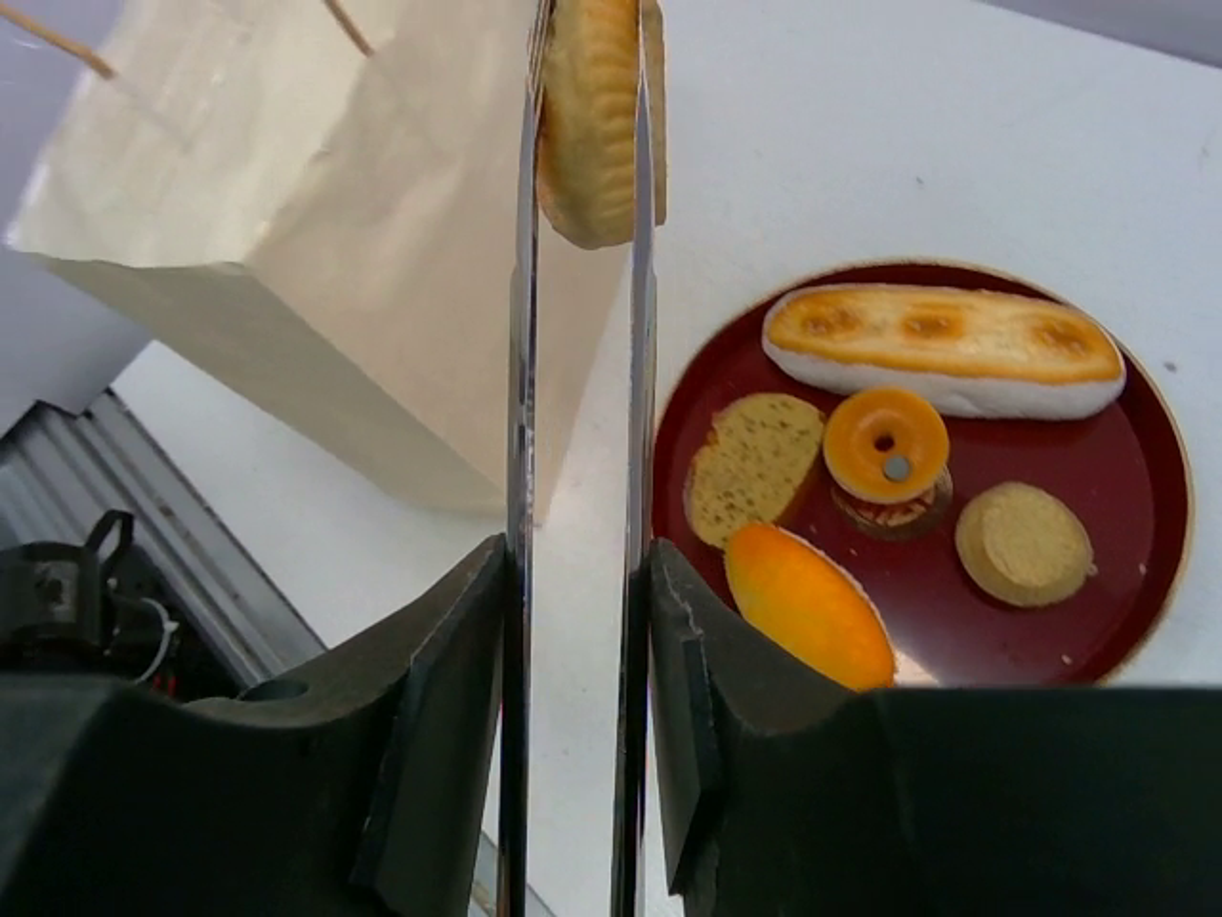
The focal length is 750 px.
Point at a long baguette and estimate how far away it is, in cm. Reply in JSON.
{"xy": [986, 354], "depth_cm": 42.8}
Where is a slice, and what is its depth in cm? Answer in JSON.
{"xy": [757, 457], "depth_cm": 46.8}
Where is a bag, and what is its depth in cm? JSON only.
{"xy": [277, 195], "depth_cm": 25.7}
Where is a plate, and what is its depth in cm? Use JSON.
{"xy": [1117, 467], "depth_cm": 42.8}
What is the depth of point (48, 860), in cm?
3.2
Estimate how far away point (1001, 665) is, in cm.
40.8
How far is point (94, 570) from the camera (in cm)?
49.4
